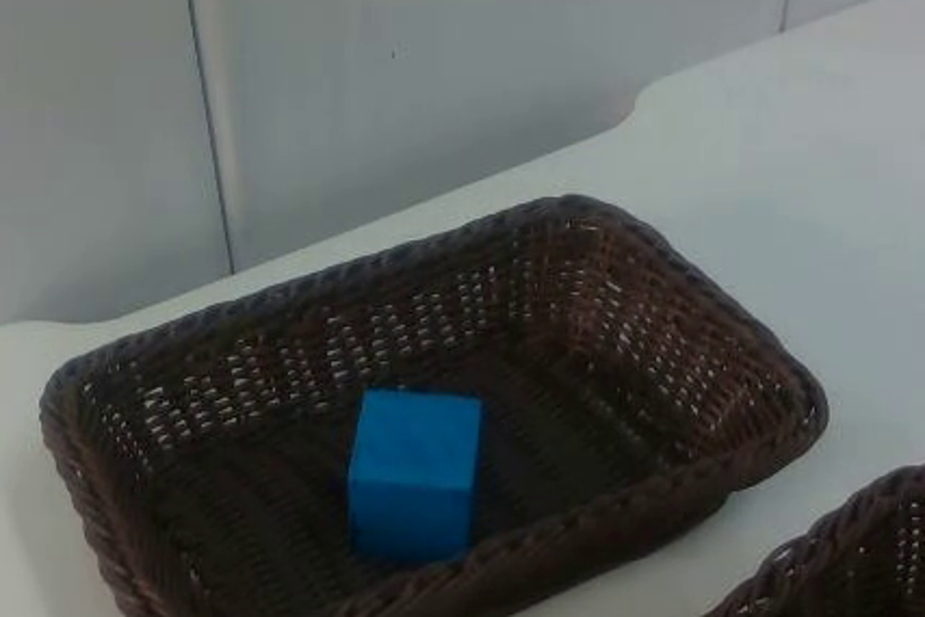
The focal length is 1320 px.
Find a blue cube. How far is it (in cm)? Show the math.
Location: (412, 477)
Edge pixels: (404, 559), (419, 395)
Size in pixels = sqrt((419 - 404)^2 + (559 - 395)^2) = 165 px
Actual size ≈ 6.8 cm
Depth = focal length * actual size / size in pixels = 1320 * 6.8 / 165 = 54.4 cm
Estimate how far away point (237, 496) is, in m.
0.589
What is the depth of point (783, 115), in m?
0.801
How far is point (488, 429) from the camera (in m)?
0.608
